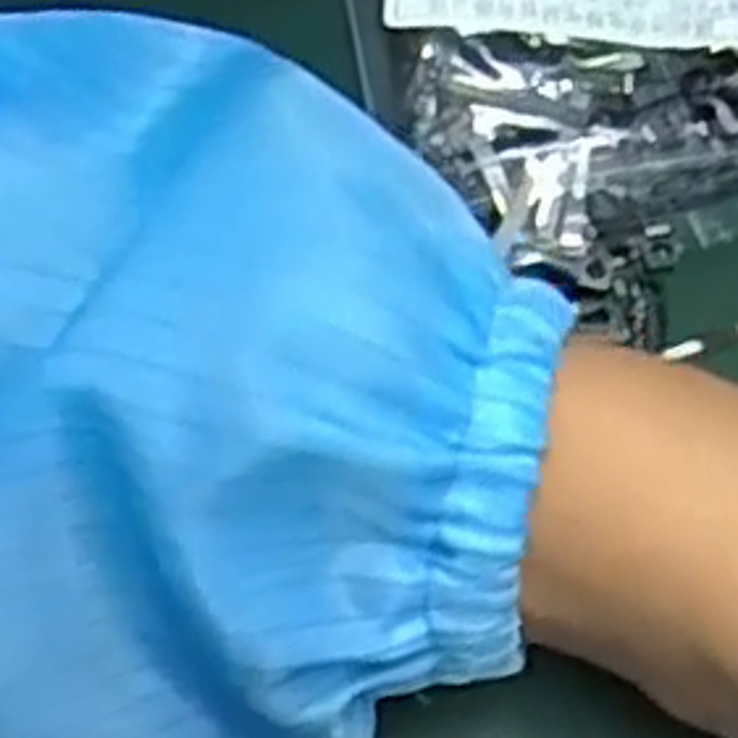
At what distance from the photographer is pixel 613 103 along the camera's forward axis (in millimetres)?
284

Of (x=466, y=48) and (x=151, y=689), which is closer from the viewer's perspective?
(x=151, y=689)

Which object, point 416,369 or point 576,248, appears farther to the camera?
point 576,248

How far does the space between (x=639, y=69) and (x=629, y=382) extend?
0.105 metres

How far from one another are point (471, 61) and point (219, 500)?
0.130 meters

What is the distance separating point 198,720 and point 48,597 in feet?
0.103

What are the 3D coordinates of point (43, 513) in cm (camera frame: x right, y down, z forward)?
(-4.0, 1.8, 19.7)

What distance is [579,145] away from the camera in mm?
280

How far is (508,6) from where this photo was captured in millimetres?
289

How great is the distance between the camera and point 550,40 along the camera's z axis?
0.947 feet

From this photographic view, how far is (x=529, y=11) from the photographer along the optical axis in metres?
0.288

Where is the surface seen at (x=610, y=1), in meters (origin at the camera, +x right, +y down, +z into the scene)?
(0.046, -0.070, 0.289)

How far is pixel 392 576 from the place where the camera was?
0.649 ft

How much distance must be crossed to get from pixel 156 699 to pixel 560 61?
0.463ft

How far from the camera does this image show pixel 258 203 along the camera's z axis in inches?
7.93

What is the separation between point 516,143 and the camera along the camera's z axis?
0.282 metres

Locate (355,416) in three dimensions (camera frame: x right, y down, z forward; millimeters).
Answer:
(-2, 6, 185)

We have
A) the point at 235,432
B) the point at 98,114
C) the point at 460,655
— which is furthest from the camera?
the point at 98,114

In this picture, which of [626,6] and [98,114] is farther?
[626,6]

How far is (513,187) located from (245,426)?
0.113 meters

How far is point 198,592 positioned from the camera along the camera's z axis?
19.2 centimetres

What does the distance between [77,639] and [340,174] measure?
2.76 inches

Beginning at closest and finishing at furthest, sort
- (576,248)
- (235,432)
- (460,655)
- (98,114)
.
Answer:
1. (235,432)
2. (460,655)
3. (98,114)
4. (576,248)
